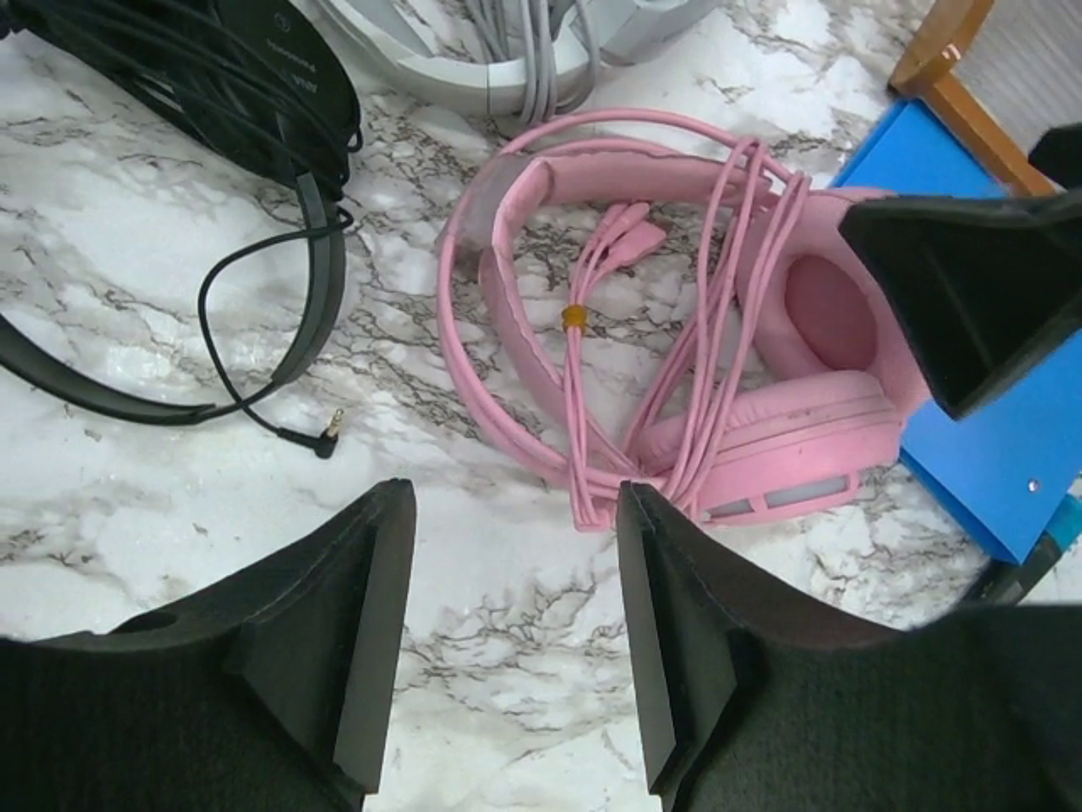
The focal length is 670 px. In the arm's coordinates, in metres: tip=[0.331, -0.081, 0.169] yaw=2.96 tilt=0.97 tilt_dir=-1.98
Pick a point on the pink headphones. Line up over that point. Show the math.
Pink headphones: at (783, 449)
Spot straight below the gripper: (422, 476)
Offset right in the picture ≈ 0.116 m
Offset up in the picture ≈ 0.011 m
Picture right, in the arm's axes = (cos(yaw), sin(yaw)) = (cos(2.96), sin(2.96)) = (-0.984, 0.181)
Picture up, in the arm's axes = (-sin(yaw), cos(yaw)) = (-0.181, -0.984)
Move = offset right × picture right + offset up × picture up = 0.116 × (-0.984, 0.181) + 0.011 × (-0.181, -0.984) = (-0.116, 0.010) m
Target = tip + move = (0.331, -0.081) + (-0.116, 0.010) = (0.215, -0.071) m
Length of the move = √((-0.116)² + 0.010²) = 0.116 m
Lined up before the move (within 0.02 m)? 0.116 ≥ 0.02, so no
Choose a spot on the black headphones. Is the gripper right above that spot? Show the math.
Black headphones: at (242, 75)
Spot straight below the gripper: (422, 476)
Offset right in the picture ≈ -0.071 m
Offset up in the picture ≈ 0.136 m
Picture right, in the arm's axes = (cos(yaw), sin(yaw)) = (cos(2.96), sin(2.96)) = (-0.984, 0.181)
Picture up, in the arm's axes = (-sin(yaw), cos(yaw)) = (-0.181, -0.984)
Move = offset right × picture right + offset up × picture up = -0.071 × (-0.984, 0.181) + 0.136 × (-0.181, -0.984) = (0.045, -0.147) m
Target = tip + move = (0.331, -0.081) + (0.045, -0.147) = (0.376, -0.228) m
Length of the move = √(0.045² + (-0.147)²) = 0.154 m
Lined up (within 0.02 m)? 0.154 ≥ 0.02, so no
